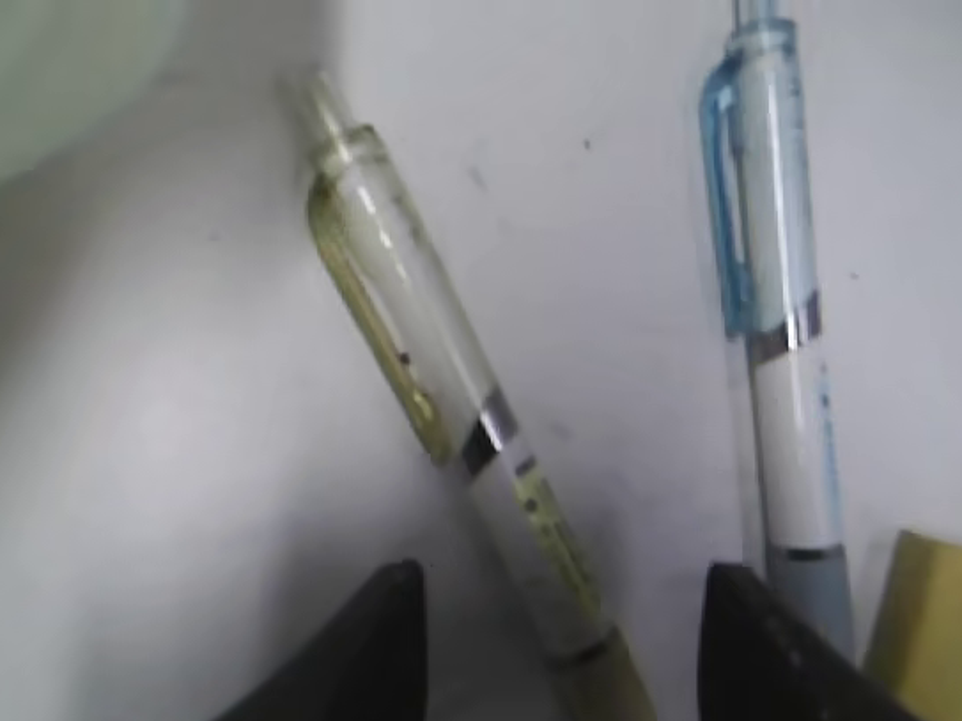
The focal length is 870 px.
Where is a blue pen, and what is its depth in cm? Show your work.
Position in the image: (778, 379)
Edge pixels: (724, 336), (821, 326)
Size in pixels = √((821 − 724)² + (336 − 326)²) = 98 px
Actual size ≈ 1.8 cm
Depth = focal length × actual size ÷ size in pixels = 870 × 1.8 ÷ 98 = 16.0 cm
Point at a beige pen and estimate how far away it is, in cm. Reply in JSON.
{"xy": [493, 480], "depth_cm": 13.7}
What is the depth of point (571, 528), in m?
0.143
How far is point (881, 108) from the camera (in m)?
0.153
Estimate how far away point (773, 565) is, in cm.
15.1
